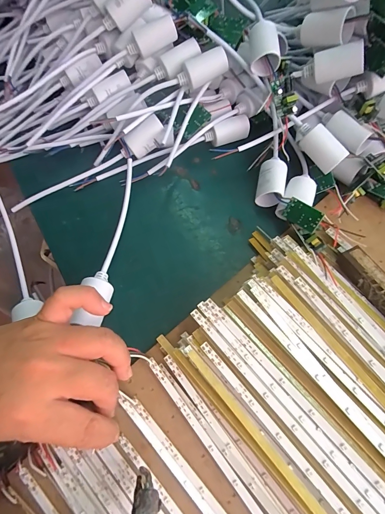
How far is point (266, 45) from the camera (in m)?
0.290
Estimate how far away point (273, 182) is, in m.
0.301
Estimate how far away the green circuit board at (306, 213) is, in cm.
28.3
